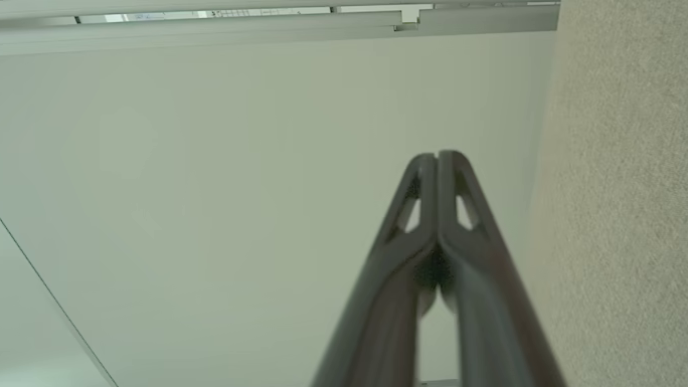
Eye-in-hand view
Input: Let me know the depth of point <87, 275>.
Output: 101.9 cm
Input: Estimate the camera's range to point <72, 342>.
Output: 114.6 cm
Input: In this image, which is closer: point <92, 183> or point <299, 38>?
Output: Point <299, 38>
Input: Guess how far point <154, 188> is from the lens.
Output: 87.5 cm
